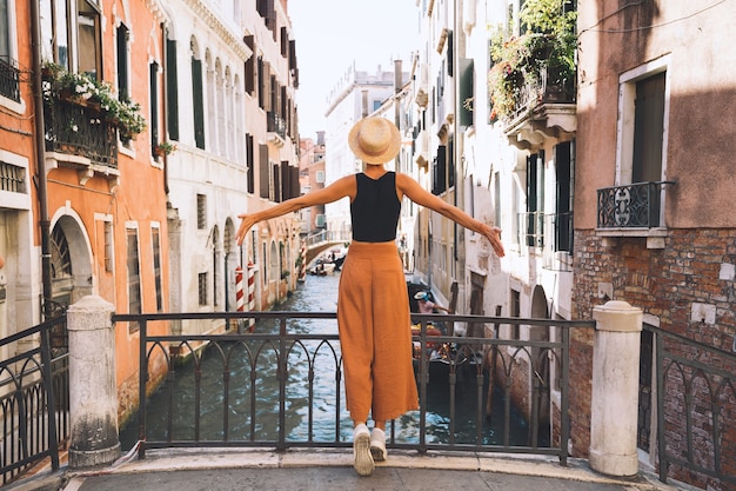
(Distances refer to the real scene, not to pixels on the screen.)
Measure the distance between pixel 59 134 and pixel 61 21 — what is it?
57.1 inches

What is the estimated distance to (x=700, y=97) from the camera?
5.58 m

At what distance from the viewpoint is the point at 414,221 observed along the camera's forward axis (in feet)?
103

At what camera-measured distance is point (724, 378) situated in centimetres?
344

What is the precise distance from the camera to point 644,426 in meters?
6.29

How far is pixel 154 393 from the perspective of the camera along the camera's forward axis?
10.0 m

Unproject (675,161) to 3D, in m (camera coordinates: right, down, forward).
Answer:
(2.94, -0.80, 5.88)

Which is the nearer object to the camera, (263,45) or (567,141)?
(567,141)

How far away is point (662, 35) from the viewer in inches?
240

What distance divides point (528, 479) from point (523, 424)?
23.3ft

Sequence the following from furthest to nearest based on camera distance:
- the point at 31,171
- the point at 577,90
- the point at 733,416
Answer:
the point at 577,90
the point at 31,171
the point at 733,416

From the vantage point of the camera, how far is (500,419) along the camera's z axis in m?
10.7

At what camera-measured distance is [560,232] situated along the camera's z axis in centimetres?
840

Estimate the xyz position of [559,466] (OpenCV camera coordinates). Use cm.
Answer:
(105, 122, 338)

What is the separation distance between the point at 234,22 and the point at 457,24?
5882mm

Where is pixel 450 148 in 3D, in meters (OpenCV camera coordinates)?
(2.29, -2.66, 16.95)

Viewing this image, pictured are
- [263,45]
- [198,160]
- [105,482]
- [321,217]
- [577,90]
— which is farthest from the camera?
[321,217]

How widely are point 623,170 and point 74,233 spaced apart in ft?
21.4

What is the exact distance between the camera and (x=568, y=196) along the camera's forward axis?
8.21m

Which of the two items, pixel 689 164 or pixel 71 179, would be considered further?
pixel 71 179

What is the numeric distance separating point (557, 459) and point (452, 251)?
14.0 metres

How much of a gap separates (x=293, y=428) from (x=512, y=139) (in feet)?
18.8

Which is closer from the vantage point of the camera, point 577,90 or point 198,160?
point 577,90
